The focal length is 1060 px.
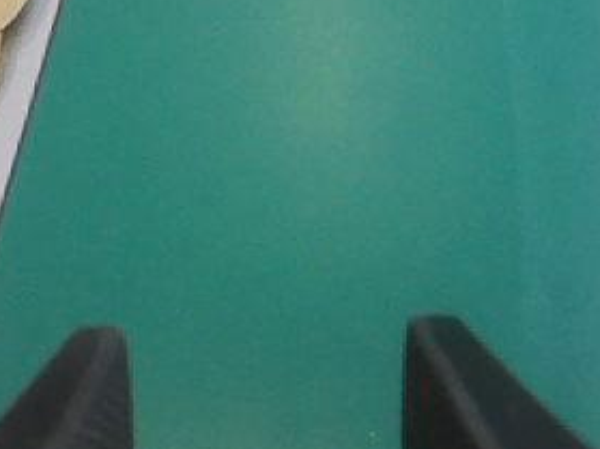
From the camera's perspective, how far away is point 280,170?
1.189 feet

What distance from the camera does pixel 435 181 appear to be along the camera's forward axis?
34.3cm

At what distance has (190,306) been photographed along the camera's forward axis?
35.7 centimetres

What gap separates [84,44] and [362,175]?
130 mm

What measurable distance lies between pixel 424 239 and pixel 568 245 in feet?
0.142

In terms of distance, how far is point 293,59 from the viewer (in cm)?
37.5

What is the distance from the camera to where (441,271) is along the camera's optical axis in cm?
33.3

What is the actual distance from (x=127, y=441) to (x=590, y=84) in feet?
0.835

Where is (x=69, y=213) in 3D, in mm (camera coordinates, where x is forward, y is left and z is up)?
(384, 83, 4)

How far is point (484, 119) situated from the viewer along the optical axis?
13.55 inches

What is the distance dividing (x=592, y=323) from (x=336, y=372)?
7.7 cm

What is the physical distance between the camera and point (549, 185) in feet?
1.085

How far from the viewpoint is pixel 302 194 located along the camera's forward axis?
35.7cm

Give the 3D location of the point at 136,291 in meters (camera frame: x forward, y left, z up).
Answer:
(0.365, 0.056, -0.023)

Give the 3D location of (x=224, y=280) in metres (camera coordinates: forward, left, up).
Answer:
(0.356, 0.025, -0.018)

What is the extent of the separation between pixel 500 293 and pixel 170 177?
12.2 cm

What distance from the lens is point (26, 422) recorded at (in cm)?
9.5

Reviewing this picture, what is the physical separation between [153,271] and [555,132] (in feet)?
0.462
